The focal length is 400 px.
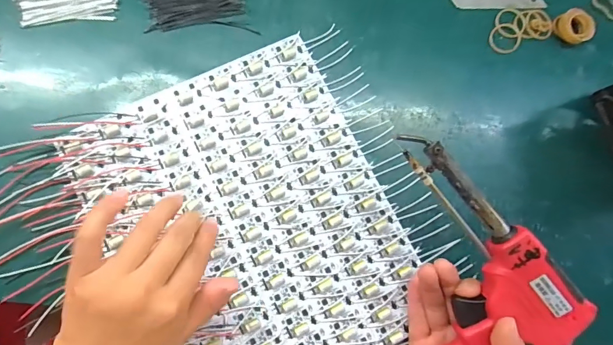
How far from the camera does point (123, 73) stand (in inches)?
13.78

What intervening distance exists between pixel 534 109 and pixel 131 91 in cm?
38.9

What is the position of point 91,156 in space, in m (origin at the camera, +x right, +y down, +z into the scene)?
(-0.186, -0.014, 0.326)

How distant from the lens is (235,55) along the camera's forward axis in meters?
0.377

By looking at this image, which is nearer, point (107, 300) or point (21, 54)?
point (107, 300)

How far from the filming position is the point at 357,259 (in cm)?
36.1

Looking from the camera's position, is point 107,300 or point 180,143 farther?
point 180,143

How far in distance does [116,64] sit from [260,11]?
144 millimetres

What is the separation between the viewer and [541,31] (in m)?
0.444

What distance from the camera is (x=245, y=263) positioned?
1.110ft

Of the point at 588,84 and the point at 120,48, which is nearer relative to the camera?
the point at 120,48

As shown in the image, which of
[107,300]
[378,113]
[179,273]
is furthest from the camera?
[378,113]

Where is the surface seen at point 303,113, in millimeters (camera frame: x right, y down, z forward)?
(-4, -54, 377)

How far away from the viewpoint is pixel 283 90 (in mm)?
377

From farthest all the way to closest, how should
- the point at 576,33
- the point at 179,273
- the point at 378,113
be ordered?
the point at 576,33
the point at 378,113
the point at 179,273

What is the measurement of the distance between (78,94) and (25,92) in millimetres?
44

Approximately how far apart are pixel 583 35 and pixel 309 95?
11.26 inches

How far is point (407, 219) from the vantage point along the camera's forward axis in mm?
383

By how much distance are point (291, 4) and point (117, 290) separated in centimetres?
30.6

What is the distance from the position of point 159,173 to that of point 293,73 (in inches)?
6.07

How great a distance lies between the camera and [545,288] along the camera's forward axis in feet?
1.009

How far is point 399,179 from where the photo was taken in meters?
0.384

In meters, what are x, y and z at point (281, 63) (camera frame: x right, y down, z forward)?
(-0.025, -0.102, 0.382)
